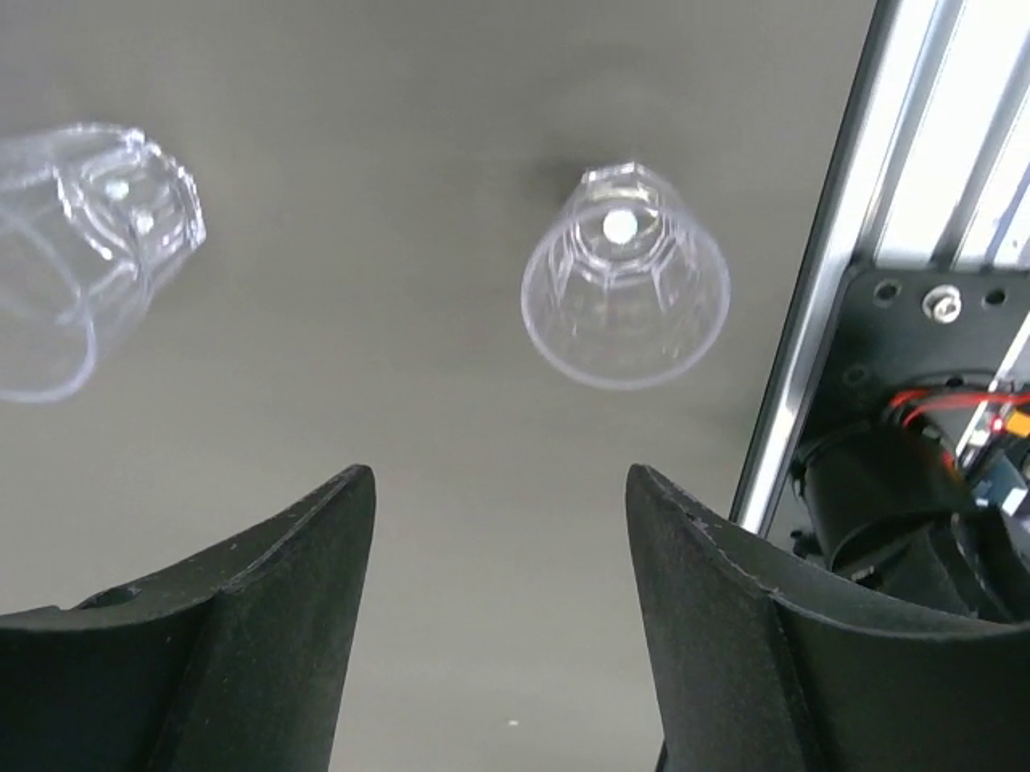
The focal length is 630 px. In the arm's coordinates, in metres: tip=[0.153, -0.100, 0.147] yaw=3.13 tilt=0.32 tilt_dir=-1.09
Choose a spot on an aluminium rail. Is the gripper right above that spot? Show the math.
Aluminium rail: pixel (902, 193)
Where the gripper would land: (554, 256)
Error right in the picture ≈ 0.129 m
Error up in the picture ≈ 0.032 m
Picture right, in the arm's axes = (cos(yaw), sin(yaw)) = (cos(3.13), sin(3.13)) = (-1.000, 0.012)
Picture up, in the arm's axes = (-sin(yaw), cos(yaw)) = (-0.012, -1.000)
Move = error right × picture right + error up × picture up = 0.129 × (-1.000, 0.012) + 0.032 × (-0.012, -1.000) = (-0.129, -0.030) m
Goal = tip + move = (0.153, -0.100) + (-0.129, -0.030) = (0.024, -0.130) m
Distance to move = √((-0.129)² + (-0.030)²) = 0.132 m
Lined up (within 0.02 m)? 0.132 ≥ 0.02, so no
